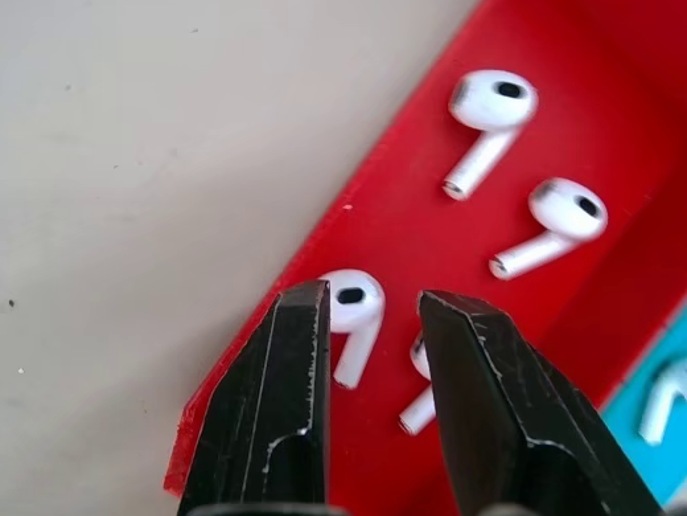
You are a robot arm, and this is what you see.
depth order the surface at (464, 46) vs the surface at (468, 347) - farther = the surface at (464, 46)
depth order the surface at (542, 195) vs the surface at (70, 170) - farther = the surface at (542, 195)
camera range to the earbuds seen at (354, 303) = 129 millimeters
the surface at (204, 364) distance to camera = 129 millimeters
depth at the surface at (399, 132) = 132 millimeters
the surface at (119, 504) distance from viewpoint = 129 millimeters
the surface at (468, 347) → the earbuds seen at (354, 303) length = 56 millimeters
